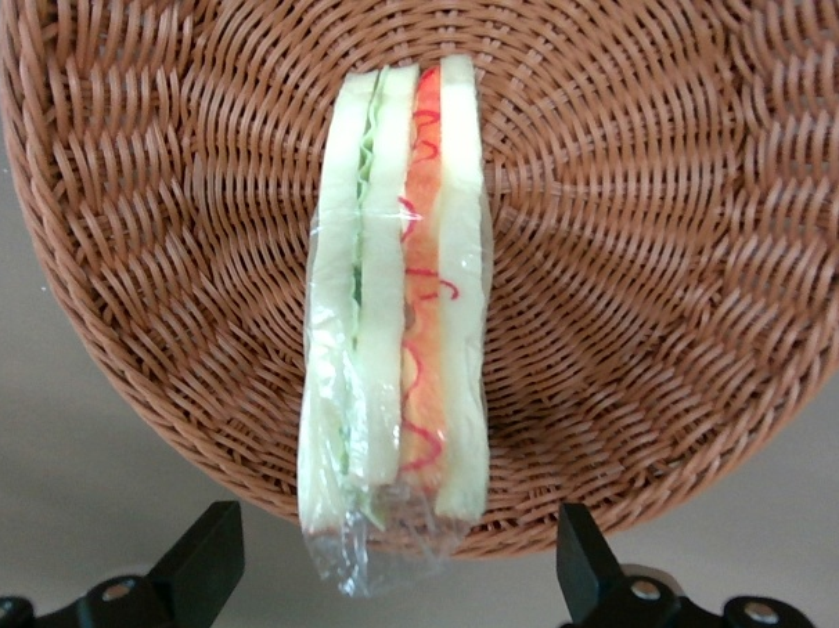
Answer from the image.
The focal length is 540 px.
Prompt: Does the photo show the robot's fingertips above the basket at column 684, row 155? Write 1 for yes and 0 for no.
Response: 0

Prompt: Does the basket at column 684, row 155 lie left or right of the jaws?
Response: Right

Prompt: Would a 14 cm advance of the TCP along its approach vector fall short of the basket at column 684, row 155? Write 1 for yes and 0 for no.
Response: 0

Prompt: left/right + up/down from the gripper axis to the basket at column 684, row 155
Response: 10.5 cm to the right, 11.4 cm up

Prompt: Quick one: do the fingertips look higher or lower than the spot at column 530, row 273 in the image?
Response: Lower

